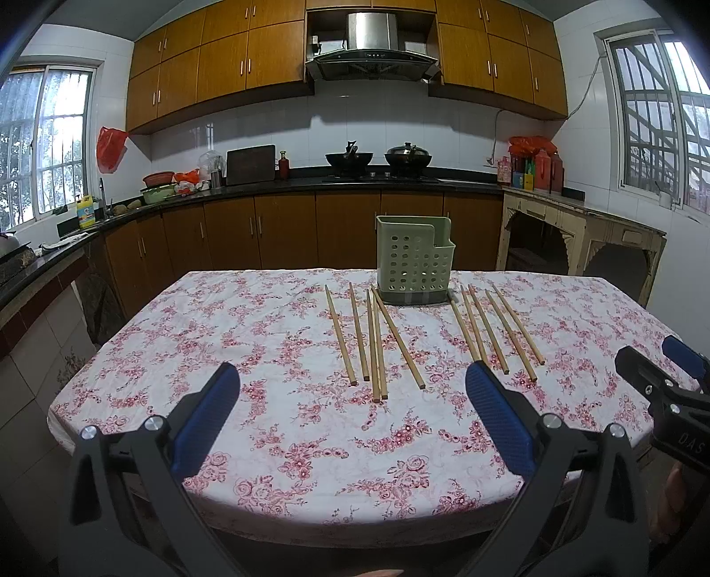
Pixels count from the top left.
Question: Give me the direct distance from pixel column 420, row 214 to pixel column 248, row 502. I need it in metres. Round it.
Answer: In the real scene, pixel column 420, row 214 and pixel column 248, row 502 are separated by 1.6 m, point to point.

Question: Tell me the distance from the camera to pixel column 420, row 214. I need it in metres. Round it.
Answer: From where the picture was taken, pixel column 420, row 214 is about 1.6 m away.

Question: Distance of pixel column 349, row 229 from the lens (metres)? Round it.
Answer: From where the picture was taken, pixel column 349, row 229 is about 1.6 m away.

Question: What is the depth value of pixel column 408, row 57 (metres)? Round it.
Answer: Judging by eye, pixel column 408, row 57 is 1.2 m from the camera.

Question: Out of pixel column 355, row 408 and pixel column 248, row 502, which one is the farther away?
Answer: Between pixel column 355, row 408 and pixel column 248, row 502, the greater distance from the camera belongs to pixel column 355, row 408.

